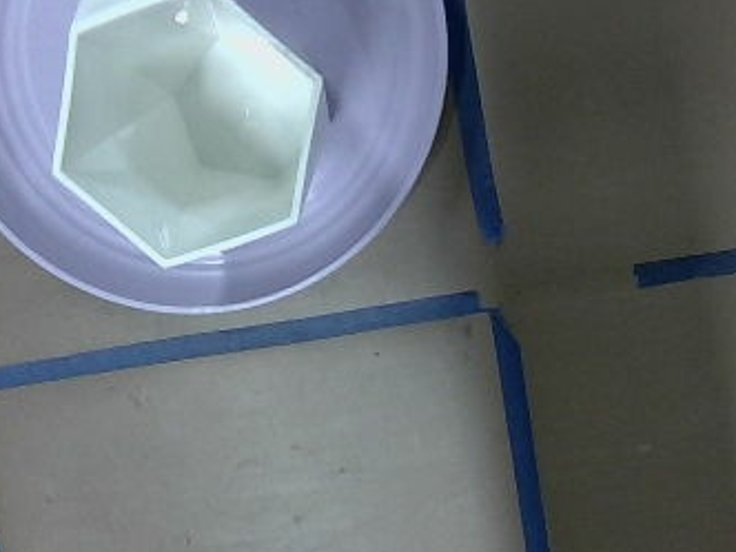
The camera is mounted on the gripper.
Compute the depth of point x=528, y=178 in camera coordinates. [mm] 413
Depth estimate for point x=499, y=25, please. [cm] 40.1
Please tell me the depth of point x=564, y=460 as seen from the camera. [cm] 43.6
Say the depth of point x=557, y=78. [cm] 40.3
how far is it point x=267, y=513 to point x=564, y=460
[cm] 13.1
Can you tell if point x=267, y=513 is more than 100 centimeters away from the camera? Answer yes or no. no
